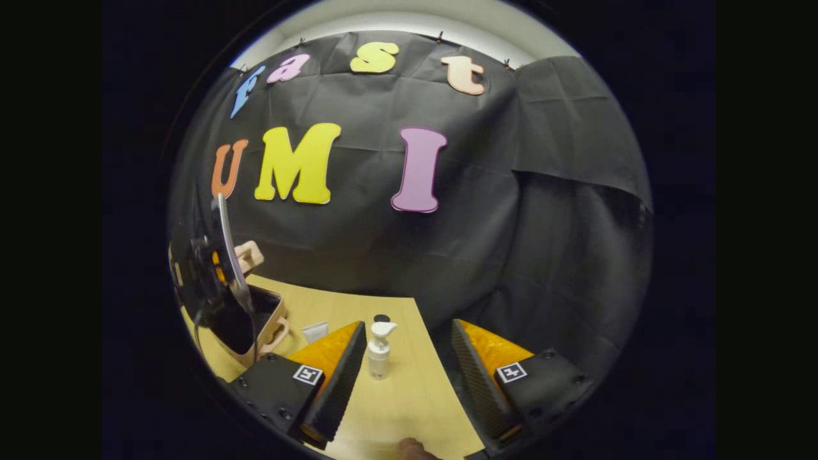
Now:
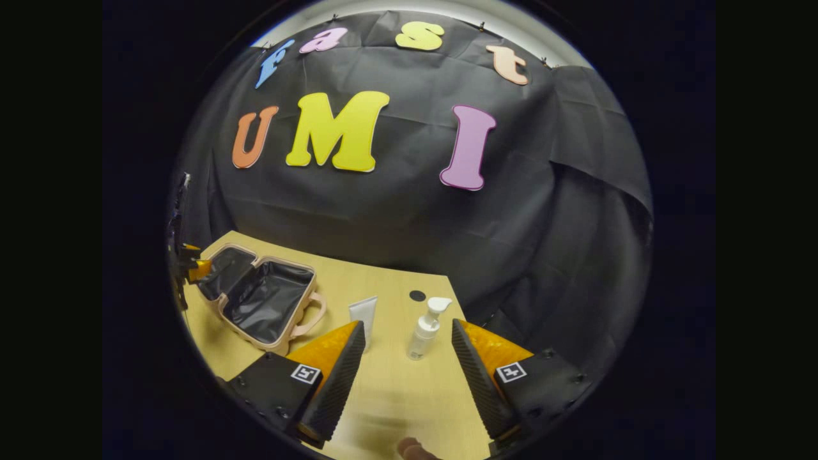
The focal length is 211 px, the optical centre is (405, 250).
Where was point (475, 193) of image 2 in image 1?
[432, 215]
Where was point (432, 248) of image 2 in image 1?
[395, 271]
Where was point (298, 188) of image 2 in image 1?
[266, 220]
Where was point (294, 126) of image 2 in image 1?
[260, 160]
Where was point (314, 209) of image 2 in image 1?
[280, 240]
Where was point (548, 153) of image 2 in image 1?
[510, 162]
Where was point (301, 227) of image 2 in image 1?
[271, 257]
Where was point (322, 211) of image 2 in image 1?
[288, 242]
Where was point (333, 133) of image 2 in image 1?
[292, 167]
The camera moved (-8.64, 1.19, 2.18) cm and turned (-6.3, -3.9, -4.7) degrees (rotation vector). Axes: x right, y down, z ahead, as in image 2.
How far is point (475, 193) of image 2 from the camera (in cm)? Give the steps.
Match in image 1: (432, 215)
Lens distortion: too large to triangulate
Depth ≈ 69.6 cm
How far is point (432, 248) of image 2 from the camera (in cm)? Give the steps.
Match in image 1: (395, 271)
Lens distortion: small
Corrected for the turn = (395, 271) rotated by (6.3, 3.9, 4.7) degrees = (409, 247)
Parallax in x = 409 - 432 = -23 px
Pixels from centre = 409 - 405 = 4 px
Depth = (focal length * move right - pixels from centre * move ahead) / parallax = (211 * (-8.64) - 4 * 2.18) / (-23) = (-1823.04 - 8.72) / (-23) = -1831.76 / (-23) = 79.6 cm
